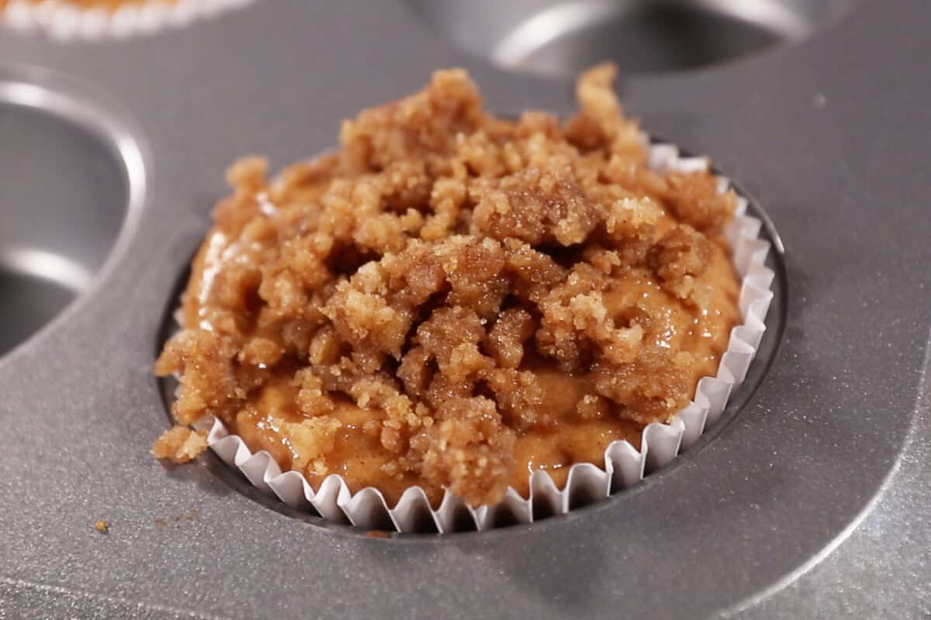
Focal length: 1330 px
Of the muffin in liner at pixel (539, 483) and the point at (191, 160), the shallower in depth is the muffin in liner at pixel (539, 483).
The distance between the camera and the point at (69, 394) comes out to 167 mm.
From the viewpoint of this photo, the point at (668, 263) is 155 mm away.
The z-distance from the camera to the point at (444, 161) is 164 mm.
